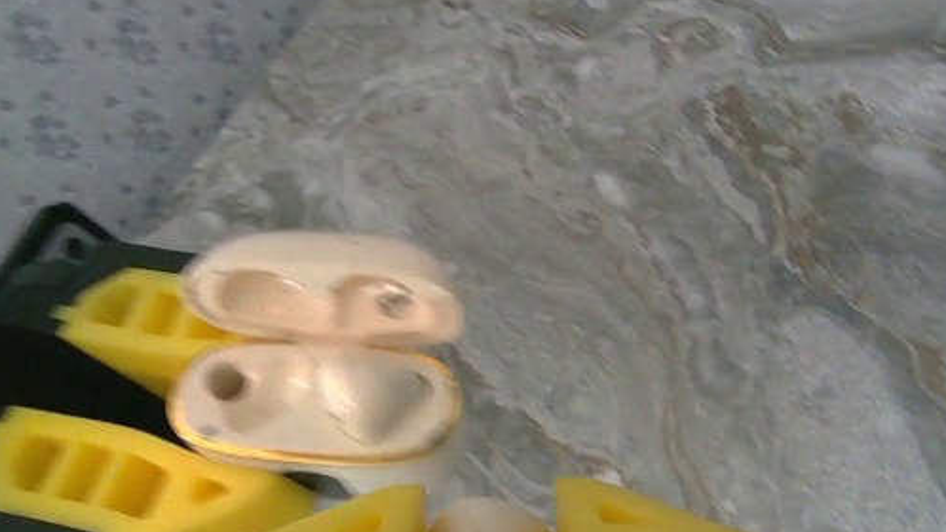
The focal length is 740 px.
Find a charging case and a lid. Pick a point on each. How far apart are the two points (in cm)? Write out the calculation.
Charging case: pixel (325, 392), depth ≈ 12.7 cm
Lid: pixel (304, 287), depth ≈ 13.2 cm
Difference across the image ≈ 1.8 cm
Depth difference = 13.2 − 12.7 = 0.5 cm
Distance = √(difference across the image² + depth difference²) = √(1.8² + 0.5²) = 1.9 cm
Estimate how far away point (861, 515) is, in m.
0.298
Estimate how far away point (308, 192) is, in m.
0.593
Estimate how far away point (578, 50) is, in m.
0.530
